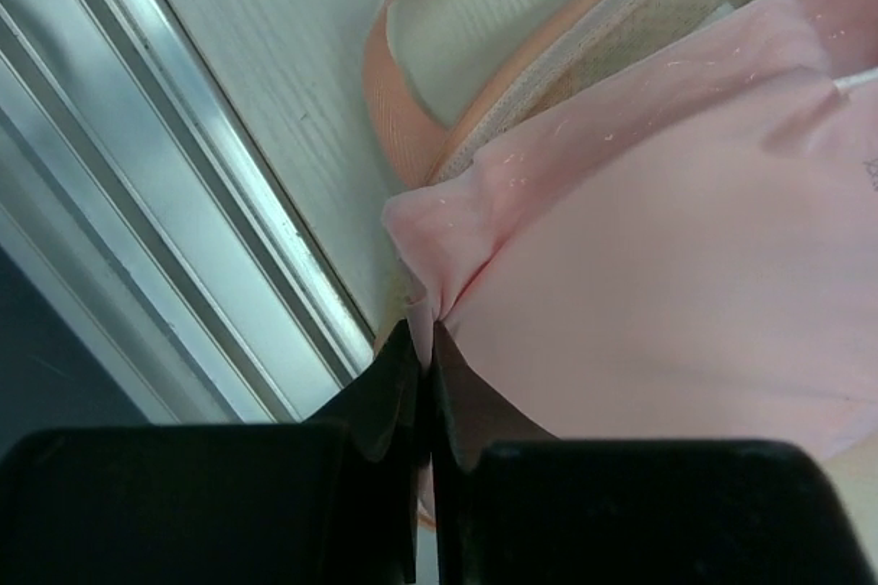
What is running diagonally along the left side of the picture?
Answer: A grooved silvery metal rail
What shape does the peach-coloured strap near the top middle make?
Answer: It curves into a loop.
From the fingertips, how far forward (along the gripper axis) is the rail at 171,182? Use a full sentence.
Answer: Measured along the approach axis, the fingertips are short of the rail at 171,182 by 49 mm.
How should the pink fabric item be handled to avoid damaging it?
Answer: Gently, without tugging
